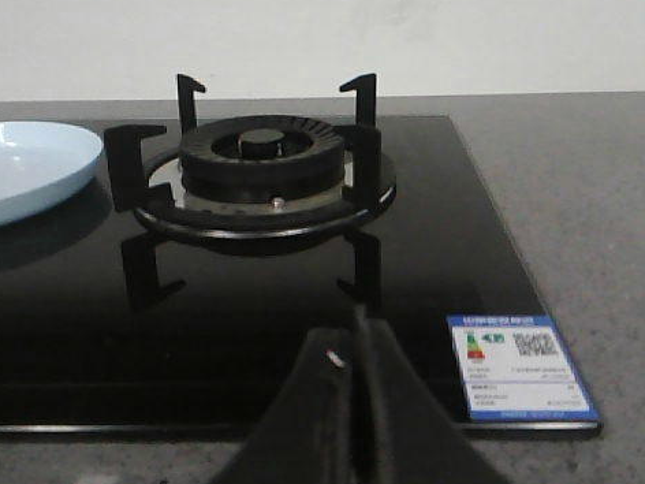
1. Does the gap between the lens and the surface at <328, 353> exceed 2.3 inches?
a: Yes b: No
a
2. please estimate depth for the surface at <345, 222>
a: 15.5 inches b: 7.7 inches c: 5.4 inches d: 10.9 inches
a
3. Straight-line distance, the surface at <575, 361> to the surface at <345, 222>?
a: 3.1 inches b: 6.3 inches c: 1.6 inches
b
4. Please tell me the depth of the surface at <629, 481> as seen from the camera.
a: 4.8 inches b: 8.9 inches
b
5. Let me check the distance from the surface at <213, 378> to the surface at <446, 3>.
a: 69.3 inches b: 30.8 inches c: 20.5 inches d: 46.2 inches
c
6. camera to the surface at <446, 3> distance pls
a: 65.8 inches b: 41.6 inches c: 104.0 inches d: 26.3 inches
d
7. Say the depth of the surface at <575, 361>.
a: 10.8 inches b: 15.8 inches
a
